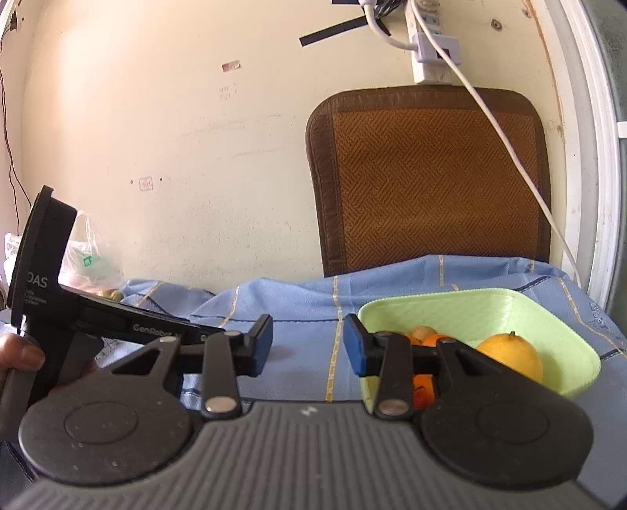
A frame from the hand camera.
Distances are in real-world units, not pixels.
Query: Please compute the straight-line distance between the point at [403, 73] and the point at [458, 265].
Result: ~28.6 centimetres
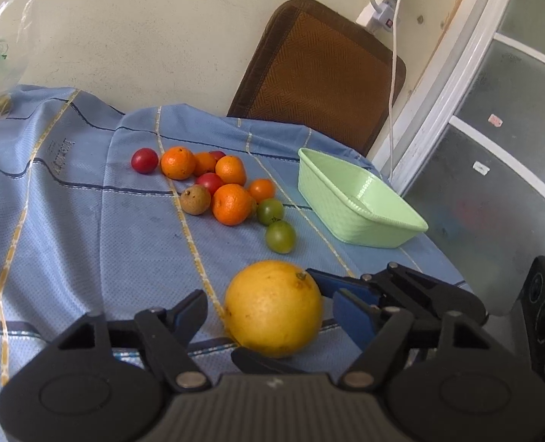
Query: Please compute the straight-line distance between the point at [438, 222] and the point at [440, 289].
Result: ~50.4 centimetres
